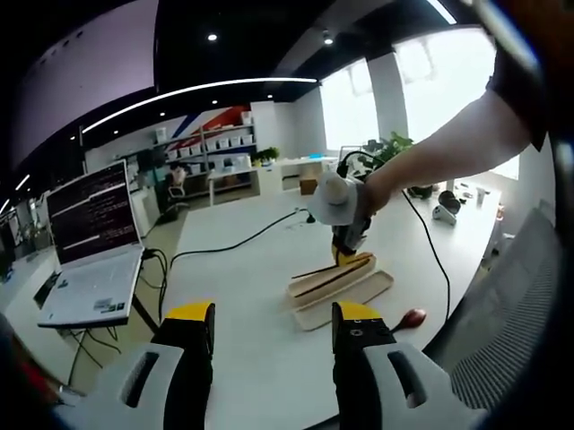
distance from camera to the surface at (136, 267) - 0.33 metres
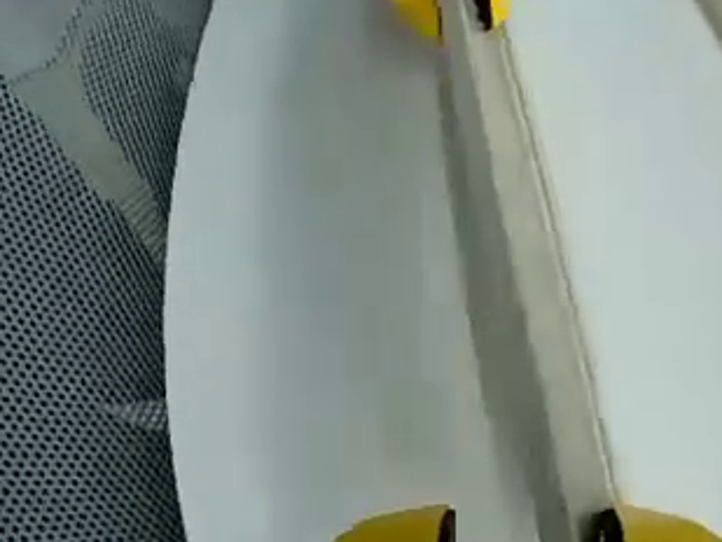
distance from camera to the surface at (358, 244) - 0.16 metres
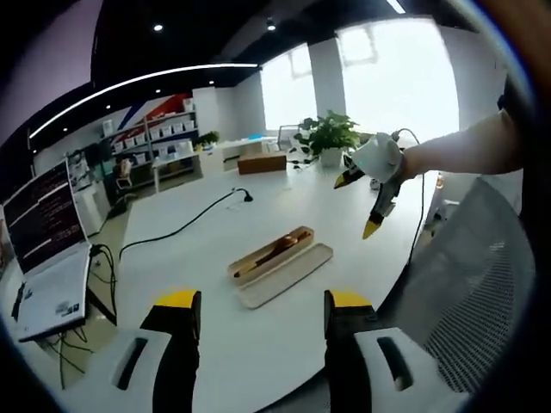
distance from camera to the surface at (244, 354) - 0.21 metres
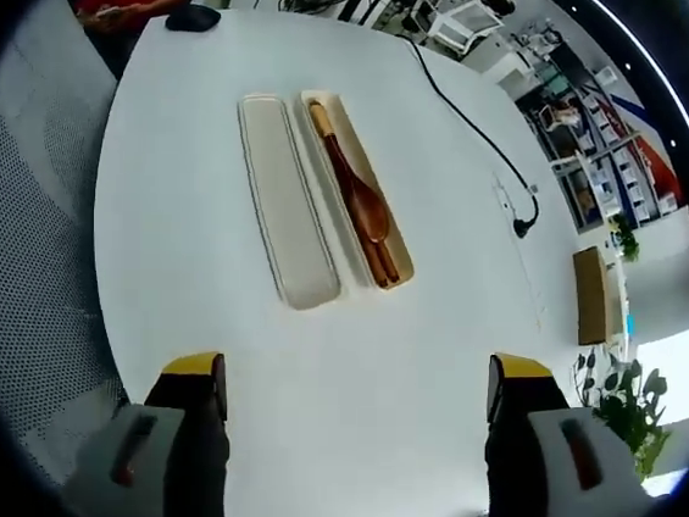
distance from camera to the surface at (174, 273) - 0.18 metres
